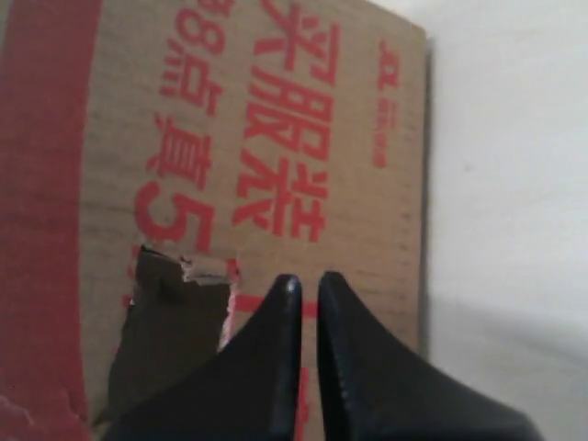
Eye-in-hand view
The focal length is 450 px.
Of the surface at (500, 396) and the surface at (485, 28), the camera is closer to the surface at (500, 396).
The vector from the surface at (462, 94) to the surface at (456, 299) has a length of 88 mm.
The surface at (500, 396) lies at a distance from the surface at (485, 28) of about 146 mm.
